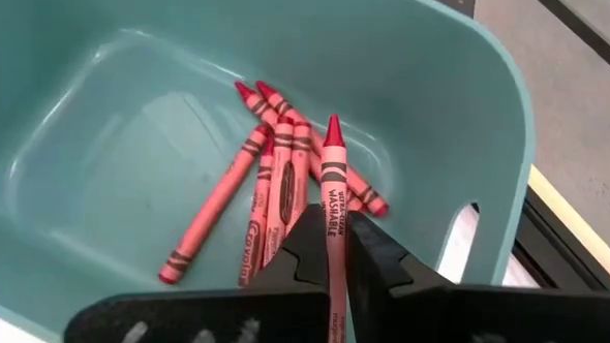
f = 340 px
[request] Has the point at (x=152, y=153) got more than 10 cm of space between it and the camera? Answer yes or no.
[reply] Yes
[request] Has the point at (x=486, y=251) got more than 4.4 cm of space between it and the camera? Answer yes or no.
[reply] Yes
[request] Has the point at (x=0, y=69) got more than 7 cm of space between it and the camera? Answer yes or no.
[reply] Yes
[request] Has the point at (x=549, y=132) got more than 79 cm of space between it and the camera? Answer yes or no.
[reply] Yes
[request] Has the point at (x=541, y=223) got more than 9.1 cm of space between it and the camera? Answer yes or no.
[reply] Yes
